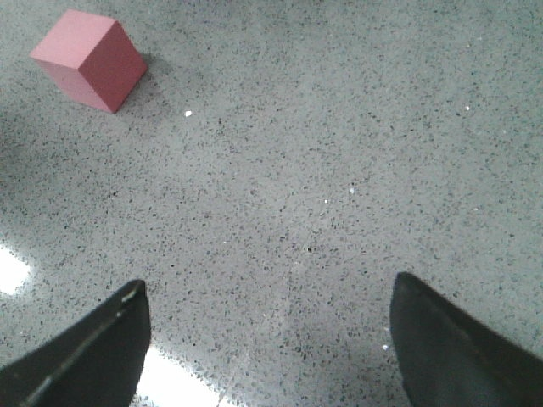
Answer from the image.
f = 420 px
Question: Relative to where the hand is now, is the pink-red cube at [87, 52] left or right?
Answer: Left.

Question: The pink-red cube at [87, 52]: still ahead of the fingertips after they advance 0.6 meters in the direction they face? (Y/N)
Answer: N.

Question: Teleop check: in the wrist view, should I jog up or down to line up with the pink-red cube at [87, 52], and how far? Use m.
Answer: 0.058 meters up.

